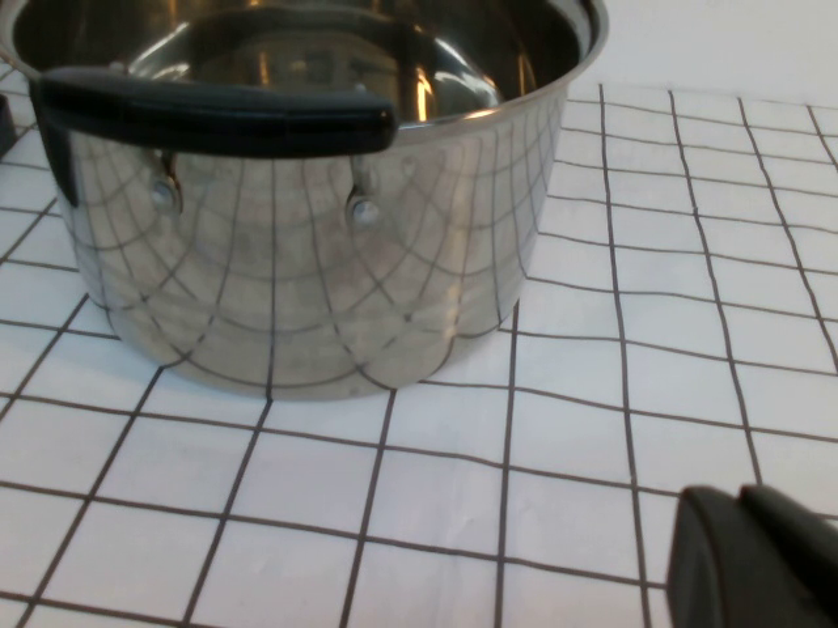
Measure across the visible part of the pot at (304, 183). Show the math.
Actual size: about 18.2 cm
Edge pixels: (59, 198), (544, 198)
Size in the image = 544 - 59 = 485 px
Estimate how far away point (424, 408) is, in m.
0.32
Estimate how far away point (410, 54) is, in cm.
40.8
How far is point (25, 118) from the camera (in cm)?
46.0
